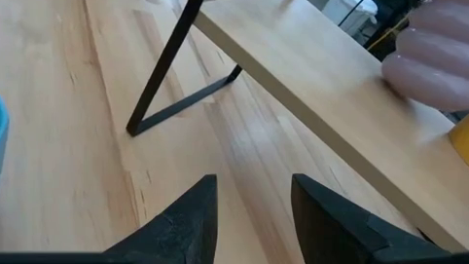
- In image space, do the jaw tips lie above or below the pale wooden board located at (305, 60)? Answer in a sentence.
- The jaw tips appear below the pale wooden board located at (305, 60) in the shot.
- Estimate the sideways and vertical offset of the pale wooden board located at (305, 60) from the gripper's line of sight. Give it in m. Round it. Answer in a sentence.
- To face the pale wooden board located at (305, 60) head-on, the hand should translate 0.05 meters right and 0.02 meters up.
